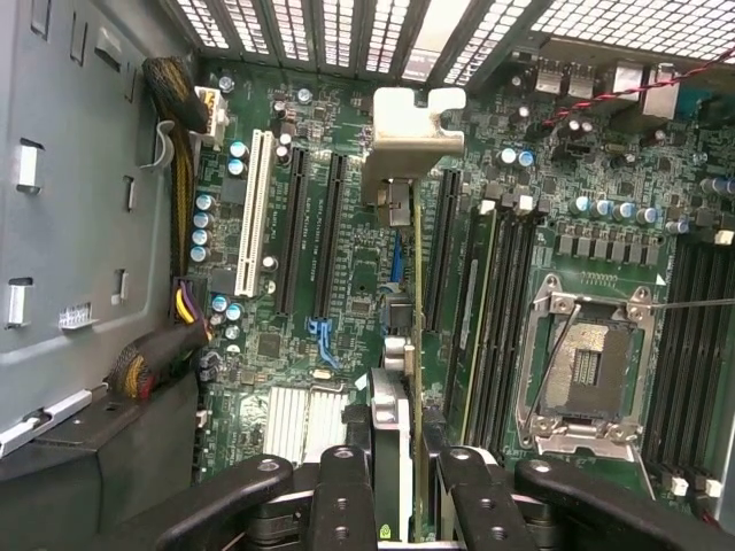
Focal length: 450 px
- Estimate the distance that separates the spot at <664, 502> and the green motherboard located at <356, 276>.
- 23.4cm
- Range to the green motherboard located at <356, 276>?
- 25.1cm
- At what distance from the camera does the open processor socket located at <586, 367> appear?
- 26.3cm
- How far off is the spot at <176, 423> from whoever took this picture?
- 19.8cm
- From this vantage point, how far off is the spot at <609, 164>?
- 25.6cm
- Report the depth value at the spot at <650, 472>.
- 26.4cm
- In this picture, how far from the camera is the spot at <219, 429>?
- 25.1cm
